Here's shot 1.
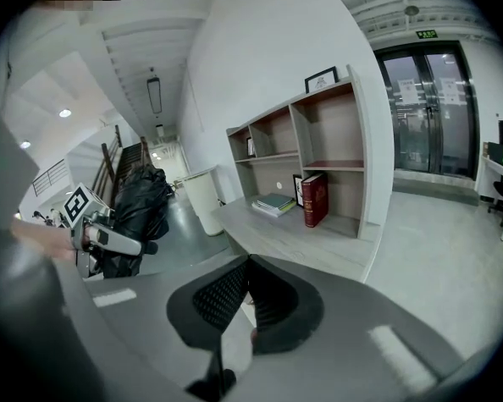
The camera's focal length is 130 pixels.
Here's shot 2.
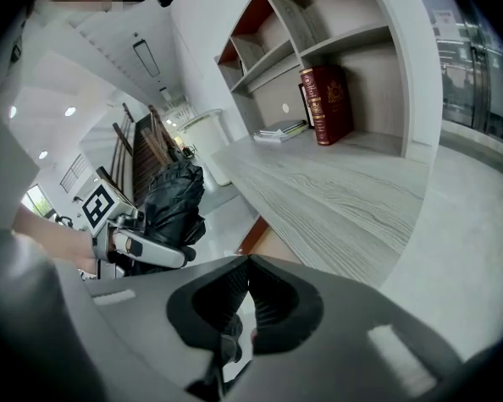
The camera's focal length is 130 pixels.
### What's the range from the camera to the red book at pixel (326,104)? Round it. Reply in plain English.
Around 0.27 m.

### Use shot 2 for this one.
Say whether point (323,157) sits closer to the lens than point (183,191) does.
nope

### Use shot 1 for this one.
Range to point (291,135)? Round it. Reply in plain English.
Depth: 0.64 m.

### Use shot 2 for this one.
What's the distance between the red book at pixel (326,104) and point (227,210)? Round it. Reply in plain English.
~1.06 m

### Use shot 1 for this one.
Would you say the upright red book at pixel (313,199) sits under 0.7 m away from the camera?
yep

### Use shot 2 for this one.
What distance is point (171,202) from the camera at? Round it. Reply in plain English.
The camera is 0.18 m from point (171,202).

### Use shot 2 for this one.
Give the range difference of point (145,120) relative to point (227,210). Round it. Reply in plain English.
Approximately 2.45 m.

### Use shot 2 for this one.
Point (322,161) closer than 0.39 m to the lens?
yep

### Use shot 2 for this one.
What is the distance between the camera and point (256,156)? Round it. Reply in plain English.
It's 0.49 m away.

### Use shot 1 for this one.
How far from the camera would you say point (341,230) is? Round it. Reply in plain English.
0.50 m.

